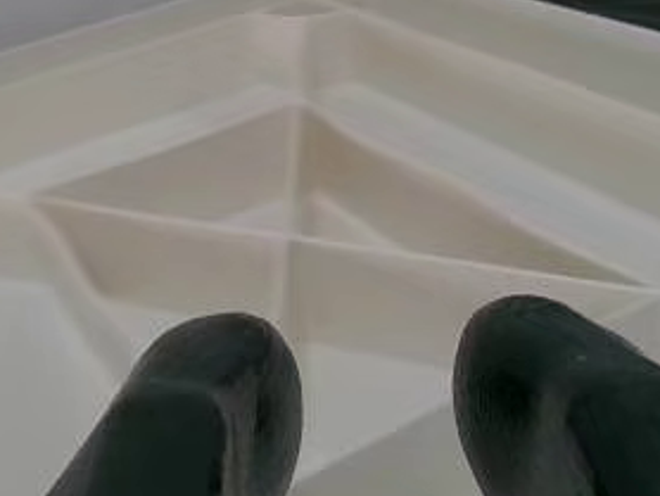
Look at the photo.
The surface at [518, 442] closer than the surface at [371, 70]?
yes
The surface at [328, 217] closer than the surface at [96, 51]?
yes
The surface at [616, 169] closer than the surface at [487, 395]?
no
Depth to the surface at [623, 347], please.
83 mm
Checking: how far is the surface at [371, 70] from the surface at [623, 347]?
418 mm
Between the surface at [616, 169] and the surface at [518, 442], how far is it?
276 mm
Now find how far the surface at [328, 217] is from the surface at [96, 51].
220 mm
